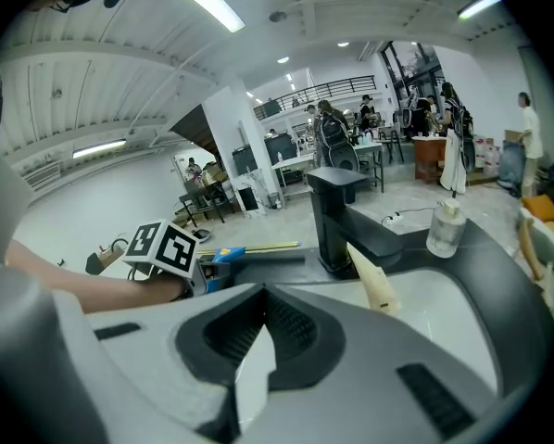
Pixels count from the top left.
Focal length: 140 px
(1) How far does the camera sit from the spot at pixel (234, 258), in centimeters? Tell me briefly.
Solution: From the viewpoint of this photo, the spot at pixel (234, 258) is 31.6 cm away.
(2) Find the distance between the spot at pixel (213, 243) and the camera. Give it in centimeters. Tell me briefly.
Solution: The spot at pixel (213, 243) is at a depth of 219.8 cm.
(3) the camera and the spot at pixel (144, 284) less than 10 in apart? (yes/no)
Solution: yes
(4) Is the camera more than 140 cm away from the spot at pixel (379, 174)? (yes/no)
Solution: yes
